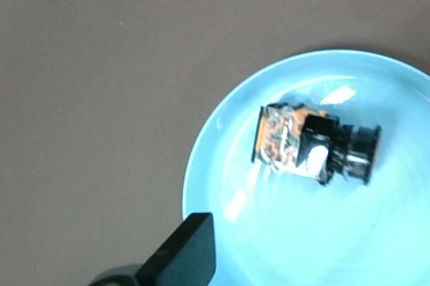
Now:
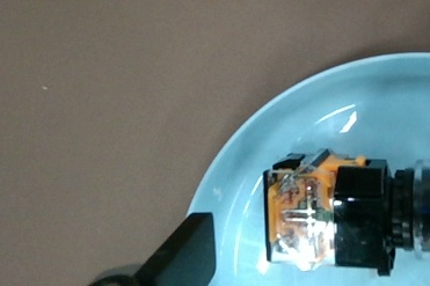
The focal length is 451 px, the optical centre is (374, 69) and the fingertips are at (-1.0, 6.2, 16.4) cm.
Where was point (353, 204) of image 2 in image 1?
[312, 138]
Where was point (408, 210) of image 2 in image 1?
[345, 148]
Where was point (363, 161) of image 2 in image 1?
[324, 114]
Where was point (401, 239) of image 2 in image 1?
[337, 165]
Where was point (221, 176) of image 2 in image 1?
[231, 105]
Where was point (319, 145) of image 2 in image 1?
[298, 98]
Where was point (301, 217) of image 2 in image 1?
[278, 139]
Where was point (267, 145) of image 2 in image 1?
[265, 91]
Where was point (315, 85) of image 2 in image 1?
[306, 60]
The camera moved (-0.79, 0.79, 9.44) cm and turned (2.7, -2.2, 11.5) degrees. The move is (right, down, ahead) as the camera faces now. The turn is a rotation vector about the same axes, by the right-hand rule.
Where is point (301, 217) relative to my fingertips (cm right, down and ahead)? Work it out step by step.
In image 1: (278, 139)
Lens distortion: small
Without the rotation = (278, 139) rotated by (-2.7, 2.2, -11.5) degrees = (313, 176)
Shift in y = 176 − 217 = -41 px
Pixels from centre = 176 − 69 = 107 px
Depth = (focal length × move down − pixels from centre × move ahead) ÷ shift = (451 × 0.79 − 107 × 9.44) ÷ (-41) = (356.29 − 1010.08) ÷ (-41) = -653.79 ÷ (-41) = 15.9 cm
Right of the camera = (x − centre x) × depth ÷ focal length = (301 − 374) × 15.9 ÷ 451 = -2.6 cm
Down from the camera = (y − centre y) × depth ÷ focal length = (217 − 69) × 15.9 ÷ 451 = 5.2 cm
Offset = (right, down, depth) − fingertips = (-2.6, 5.2, 15.9) − (-1.0, 6.2, 16.4) = (-1.6, -1.0, -0.5) cm
Between the fingers? maybe
